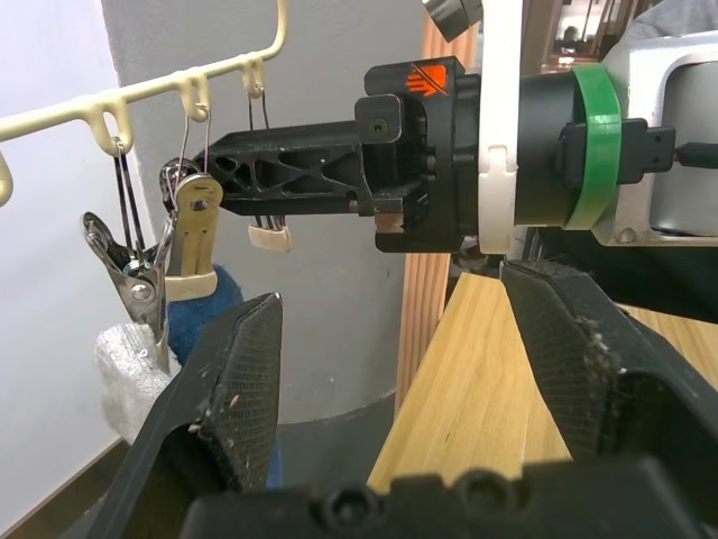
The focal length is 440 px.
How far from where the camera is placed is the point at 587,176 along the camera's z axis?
0.12m

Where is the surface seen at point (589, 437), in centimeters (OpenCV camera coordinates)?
(3.6, 2.7, 7.1)

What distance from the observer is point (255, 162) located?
0.14m

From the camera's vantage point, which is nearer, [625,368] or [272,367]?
[625,368]

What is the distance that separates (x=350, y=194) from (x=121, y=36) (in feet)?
2.58

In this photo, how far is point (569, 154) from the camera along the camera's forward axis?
0.390 ft

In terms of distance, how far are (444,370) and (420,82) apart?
30.4cm

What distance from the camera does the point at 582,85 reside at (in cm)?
12.1

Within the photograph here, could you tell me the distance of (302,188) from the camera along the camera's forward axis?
141mm

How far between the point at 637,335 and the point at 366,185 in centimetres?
8.1

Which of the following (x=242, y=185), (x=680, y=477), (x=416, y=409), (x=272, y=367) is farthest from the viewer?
(x=416, y=409)

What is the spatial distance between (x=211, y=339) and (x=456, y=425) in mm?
290

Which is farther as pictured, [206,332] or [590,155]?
[590,155]

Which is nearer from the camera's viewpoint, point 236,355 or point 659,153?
point 236,355

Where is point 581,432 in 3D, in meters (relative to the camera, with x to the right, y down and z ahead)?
(0.035, 0.028, 0.073)

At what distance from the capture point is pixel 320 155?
13.3cm

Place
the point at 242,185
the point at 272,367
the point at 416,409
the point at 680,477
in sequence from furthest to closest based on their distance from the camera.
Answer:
the point at 416,409, the point at 242,185, the point at 272,367, the point at 680,477

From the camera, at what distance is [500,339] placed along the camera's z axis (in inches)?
16.94

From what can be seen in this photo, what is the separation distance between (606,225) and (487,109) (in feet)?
0.17

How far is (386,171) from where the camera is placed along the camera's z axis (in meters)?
0.13

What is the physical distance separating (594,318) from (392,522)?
1.77 inches

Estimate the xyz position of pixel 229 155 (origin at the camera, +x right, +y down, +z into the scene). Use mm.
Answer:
(-43, -35, 139)

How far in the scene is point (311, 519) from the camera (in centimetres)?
5.4
